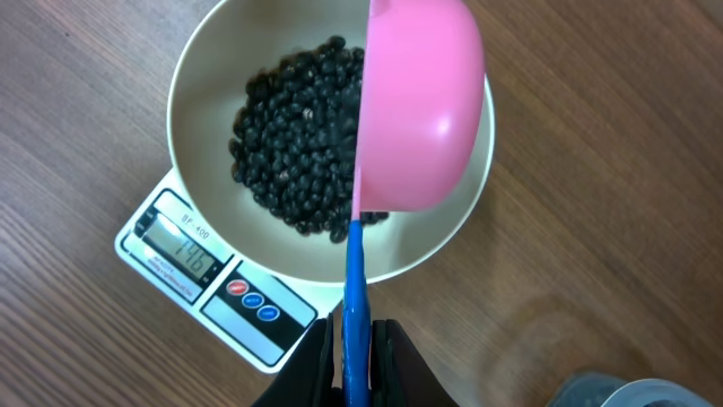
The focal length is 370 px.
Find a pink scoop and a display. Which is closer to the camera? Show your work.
Pink scoop: at (423, 85), depth: about 10.5 cm
Display: at (166, 236), depth: about 25.9 cm
Compare the depths: 10.5 < 25.9
Closer: pink scoop
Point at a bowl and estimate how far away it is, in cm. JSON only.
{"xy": [250, 33], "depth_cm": 21.0}
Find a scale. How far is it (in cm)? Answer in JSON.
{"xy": [257, 309], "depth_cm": 26.2}
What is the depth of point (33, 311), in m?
0.268
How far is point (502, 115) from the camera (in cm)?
30.4
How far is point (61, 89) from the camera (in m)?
0.274
